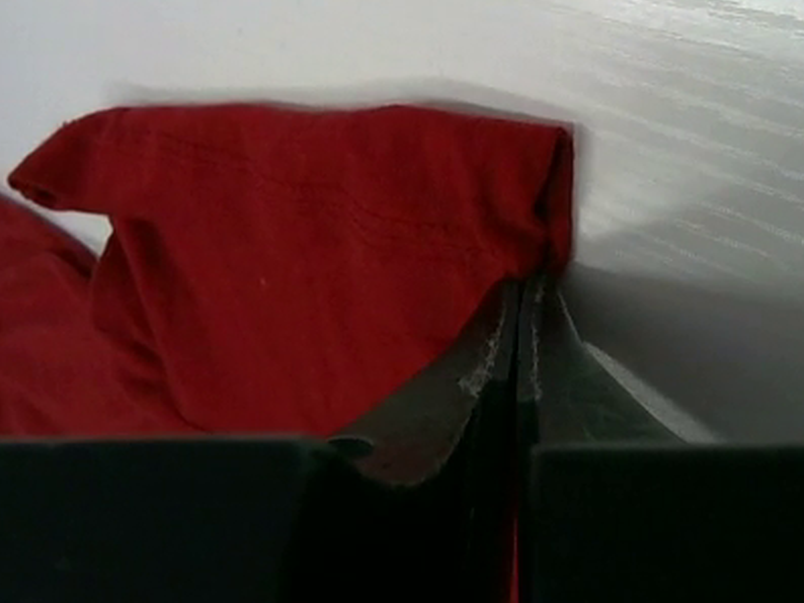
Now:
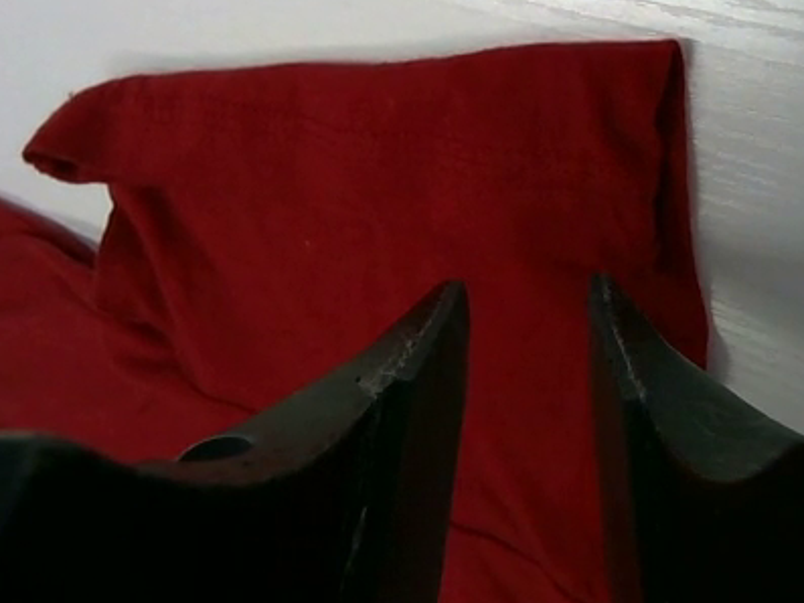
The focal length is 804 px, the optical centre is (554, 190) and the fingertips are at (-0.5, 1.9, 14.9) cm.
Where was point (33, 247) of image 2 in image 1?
[53, 265]
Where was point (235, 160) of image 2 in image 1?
[193, 198]
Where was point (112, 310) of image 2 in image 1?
[110, 332]
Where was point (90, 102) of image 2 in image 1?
[74, 132]
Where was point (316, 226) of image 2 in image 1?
[265, 267]
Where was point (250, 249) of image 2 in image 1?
[214, 285]
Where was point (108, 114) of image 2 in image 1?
[89, 144]
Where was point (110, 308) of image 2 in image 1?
[107, 330]
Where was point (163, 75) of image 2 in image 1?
[134, 109]
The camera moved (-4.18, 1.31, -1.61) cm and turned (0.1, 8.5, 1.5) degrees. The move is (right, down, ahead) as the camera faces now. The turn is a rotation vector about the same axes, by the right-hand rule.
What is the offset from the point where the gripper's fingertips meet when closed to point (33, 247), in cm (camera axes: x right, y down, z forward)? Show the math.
In image 1: (53, 265)
Lens distortion: small
With the camera's turn undone = (53, 265) rotated by (-0.1, -8.5, -1.5) degrees = (-129, 291)
Disparity in x = -129 - 33 = -162 px
Pixels from centre = -129 - 554 = -683 px
Depth = (focal length · move right - pixels from centre · move ahead) / disparity = (804 · (-4.18) - (-683) · (-1.61)) / (-162) = (-3360.72 - 1099.63) / (-162) = -4460.35 / (-162) = 27.5 cm
Right of the camera ≈ -18.1 cm
Down from the camera ≈ 2.0 cm
From the fingertips = (right, down, depth) - fingertips = (-18.1, 2.0, 27.5) - (-0.5, 1.9, 14.9) = (-17.6, 0.1, 12.6) cm
Would closing now pinch that exact spot? no
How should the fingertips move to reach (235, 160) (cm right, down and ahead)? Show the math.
In image 1: (193, 198)
Lens distortion: small
With the camera's turn undone = (193, 198) rotated by (-0.1, -8.5, -1.5) degrees = (39, 212)
Disparity in x = 39 - 235 = -196 px
Pixels from centre = 39 - 554 = -515 px
Depth = (focal length · move right - pixels from centre · move ahead) / disparity = (804 · (-4.18) - (-515) · (-1.61)) / (-196) = (-3360.72 - 829.15) / (-196) = -4189.87 / (-196) = 21.4 cm
Right of the camera = (x - centre x) · depth / focal length = (235 - 554) · 21.4 / 804 = -8.5 cm
Down from the camera = (y - centre y) · depth / focal length = (160 - 190) · 21.4 / 804 = -0.8 cm
From the fingertips = (right, down, depth) - fingertips = (-8.5, -0.8, 21.4) - (-0.5, 1.9, 14.9) = (-8.0, -2.7, 6.5) cm
Would closing now pinch that exact spot? no
